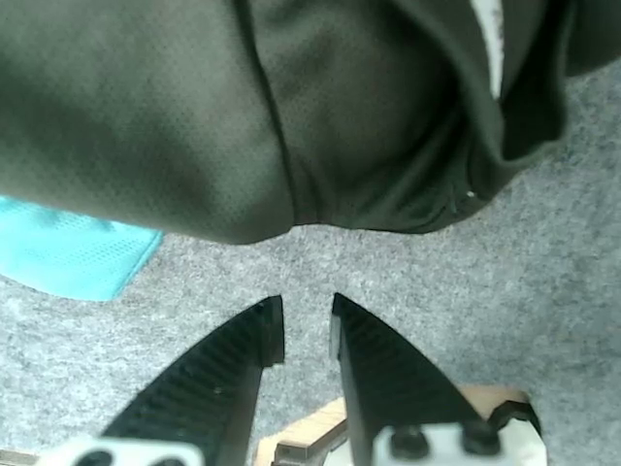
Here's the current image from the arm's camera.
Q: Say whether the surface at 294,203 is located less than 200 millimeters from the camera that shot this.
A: yes
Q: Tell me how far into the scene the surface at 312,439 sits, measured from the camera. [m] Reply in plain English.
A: From where the picture was taken, the surface at 312,439 is about 0.212 meters away.
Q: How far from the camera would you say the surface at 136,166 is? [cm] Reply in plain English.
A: The surface at 136,166 sits 8.4 centimeters from the camera.
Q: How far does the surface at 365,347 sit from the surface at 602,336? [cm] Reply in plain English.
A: The surface at 365,347 lies at a distance from the surface at 602,336 of about 13.5 centimeters.
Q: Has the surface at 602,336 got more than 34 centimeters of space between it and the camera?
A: no
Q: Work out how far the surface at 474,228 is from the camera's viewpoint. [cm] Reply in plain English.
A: Measured from the camera, the surface at 474,228 is 16.5 centimeters away.
